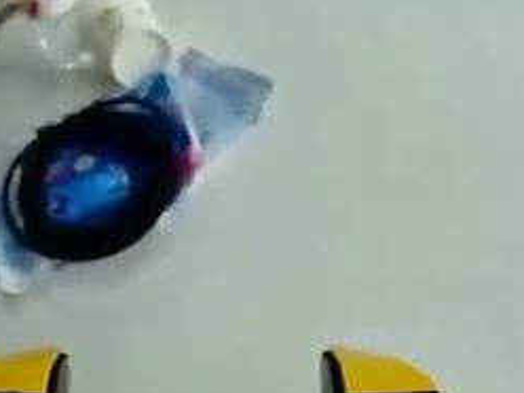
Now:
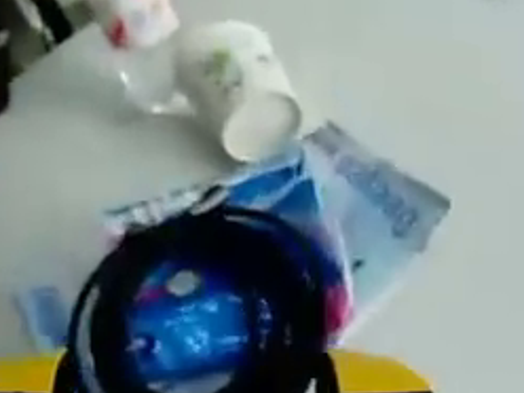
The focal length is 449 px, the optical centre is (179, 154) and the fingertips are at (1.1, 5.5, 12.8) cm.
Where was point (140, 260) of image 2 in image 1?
[50, 148]
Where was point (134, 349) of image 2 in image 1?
[52, 210]
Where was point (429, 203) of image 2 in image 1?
[256, 85]
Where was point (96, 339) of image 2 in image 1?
[23, 204]
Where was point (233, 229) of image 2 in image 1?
[114, 115]
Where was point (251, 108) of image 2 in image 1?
[129, 43]
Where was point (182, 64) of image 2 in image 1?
[84, 26]
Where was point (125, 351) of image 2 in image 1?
[46, 212]
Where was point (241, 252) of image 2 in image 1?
[121, 131]
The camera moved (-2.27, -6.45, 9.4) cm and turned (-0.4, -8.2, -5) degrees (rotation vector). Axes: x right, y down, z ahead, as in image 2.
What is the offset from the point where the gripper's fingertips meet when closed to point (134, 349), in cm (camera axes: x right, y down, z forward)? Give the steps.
In image 1: (52, 210)
Lens distortion: too large to triangulate
Depth ≈ 19.2 cm
Right of the camera ≈ -2.1 cm
Down from the camera ≈ 9.0 cm
From the fingertips = (right, down, depth) - fingertips = (-2.1, 9.0, 19.2) - (1.1, 5.5, 12.8) = (-3.2, 3.5, 6.4) cm
Is that point where the fingertips would close? no
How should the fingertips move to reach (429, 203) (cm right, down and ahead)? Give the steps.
In image 1: (256, 85)
Lens distortion: too large to triangulate
Depth ≈ 18.9 cm
Right of the camera ≈ 11.9 cm
Down from the camera ≈ 2.3 cm
From the fingertips = (right, down, depth) - fingertips = (11.9, 2.3, 18.9) - (1.1, 5.5, 12.8) = (10.8, -3.2, 6.1) cm
Is that point where the fingertips would close? no
